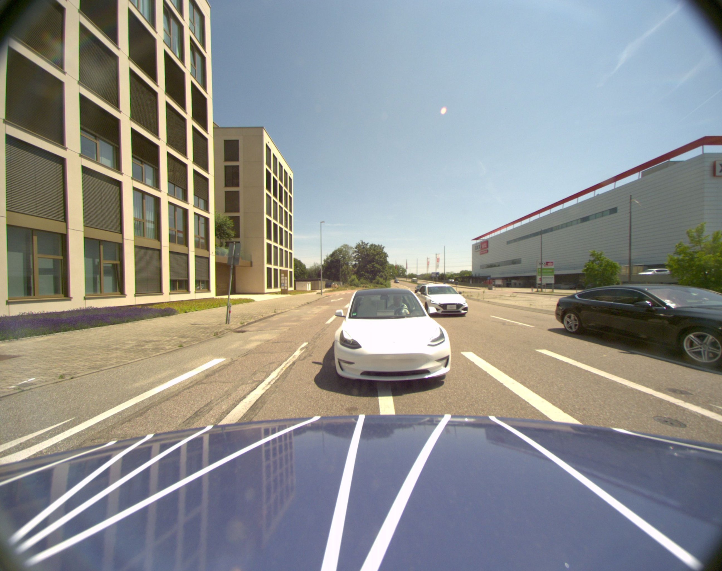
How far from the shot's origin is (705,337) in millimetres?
4291

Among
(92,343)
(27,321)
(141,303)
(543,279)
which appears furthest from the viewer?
(543,279)

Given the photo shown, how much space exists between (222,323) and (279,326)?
2847mm

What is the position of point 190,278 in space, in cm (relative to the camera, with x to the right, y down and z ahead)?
(-1365, -78, 2019)

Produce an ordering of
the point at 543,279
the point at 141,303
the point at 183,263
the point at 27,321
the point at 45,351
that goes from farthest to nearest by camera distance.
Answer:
the point at 543,279
the point at 183,263
the point at 141,303
the point at 27,321
the point at 45,351

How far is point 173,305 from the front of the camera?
1698 cm

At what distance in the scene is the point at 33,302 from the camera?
1067 centimetres

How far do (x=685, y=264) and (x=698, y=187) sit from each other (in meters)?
44.5

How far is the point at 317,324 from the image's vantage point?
11218 mm

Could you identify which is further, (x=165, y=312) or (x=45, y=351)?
(x=165, y=312)

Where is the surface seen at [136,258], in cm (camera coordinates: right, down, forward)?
(-1389, -183, 1561)

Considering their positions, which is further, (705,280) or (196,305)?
(705,280)

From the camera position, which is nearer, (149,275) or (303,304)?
(149,275)

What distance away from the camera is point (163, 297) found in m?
17.4

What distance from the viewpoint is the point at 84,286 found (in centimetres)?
1254

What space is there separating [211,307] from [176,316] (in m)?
3.21

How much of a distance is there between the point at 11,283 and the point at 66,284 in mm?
1630

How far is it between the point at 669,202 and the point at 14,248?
95597 millimetres

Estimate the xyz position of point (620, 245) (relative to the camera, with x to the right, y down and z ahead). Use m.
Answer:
(68.48, -11.43, 67.21)

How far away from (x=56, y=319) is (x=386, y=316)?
14179 mm

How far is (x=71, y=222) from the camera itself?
12.0 m

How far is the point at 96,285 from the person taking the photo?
537 inches

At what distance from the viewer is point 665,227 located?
56777 mm
